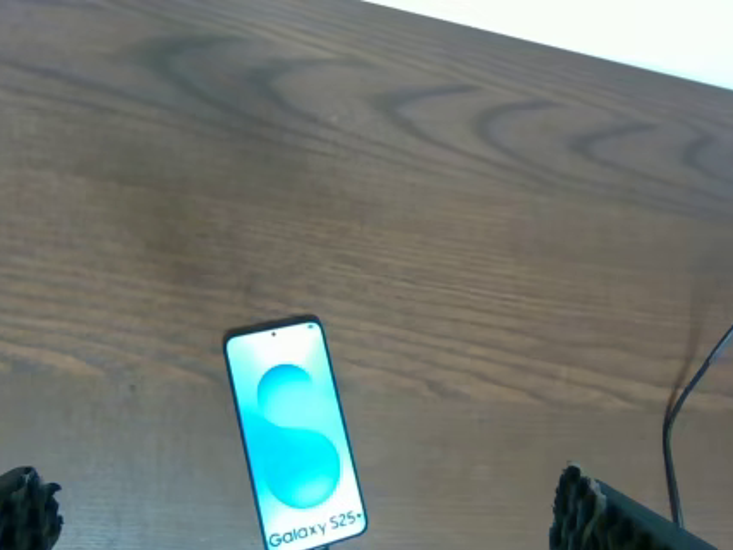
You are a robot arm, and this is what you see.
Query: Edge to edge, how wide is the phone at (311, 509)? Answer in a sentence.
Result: A gripper closing on the phone at (311, 509) needs an opening of about 7.3 cm.
